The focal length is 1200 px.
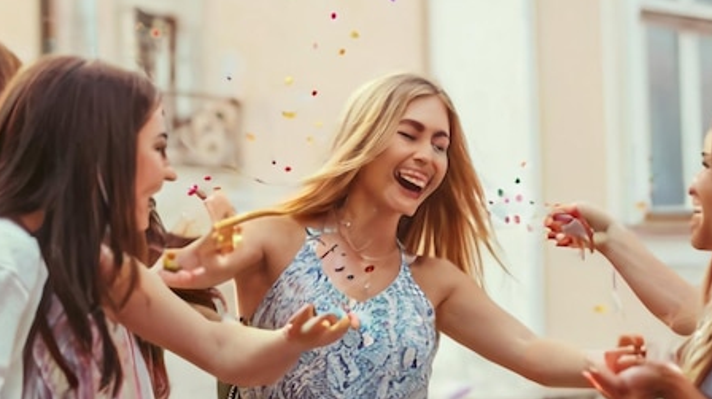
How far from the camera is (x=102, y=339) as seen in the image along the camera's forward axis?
159 cm

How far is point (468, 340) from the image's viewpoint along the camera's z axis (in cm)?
230

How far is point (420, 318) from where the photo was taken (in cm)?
221

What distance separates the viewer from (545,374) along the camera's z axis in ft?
7.33

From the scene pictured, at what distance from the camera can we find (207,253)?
207 cm

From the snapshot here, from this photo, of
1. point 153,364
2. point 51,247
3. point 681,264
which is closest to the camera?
point 51,247

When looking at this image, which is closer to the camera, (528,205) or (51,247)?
(51,247)

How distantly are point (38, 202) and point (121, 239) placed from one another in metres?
0.12

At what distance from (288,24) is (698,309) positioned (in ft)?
10.8

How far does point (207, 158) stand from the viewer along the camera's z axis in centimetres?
542

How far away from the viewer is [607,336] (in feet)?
20.6

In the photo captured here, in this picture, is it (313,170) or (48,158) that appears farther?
(313,170)

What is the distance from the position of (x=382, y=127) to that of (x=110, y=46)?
10.6 ft

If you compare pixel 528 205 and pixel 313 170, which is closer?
pixel 313 170

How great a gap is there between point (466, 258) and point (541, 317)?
381 cm

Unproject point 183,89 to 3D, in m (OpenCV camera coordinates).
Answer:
(-0.78, -0.49, 5.38)

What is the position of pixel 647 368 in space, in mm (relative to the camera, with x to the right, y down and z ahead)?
(469, 271, 1943)

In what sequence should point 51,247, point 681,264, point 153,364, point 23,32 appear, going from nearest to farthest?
point 51,247 < point 153,364 < point 23,32 < point 681,264

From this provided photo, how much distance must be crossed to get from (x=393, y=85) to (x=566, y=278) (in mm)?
4150

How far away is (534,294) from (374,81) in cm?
395

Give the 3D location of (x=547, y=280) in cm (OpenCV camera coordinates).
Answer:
(98, 42, 619)

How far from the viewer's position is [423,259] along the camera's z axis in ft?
7.70

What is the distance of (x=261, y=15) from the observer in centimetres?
544
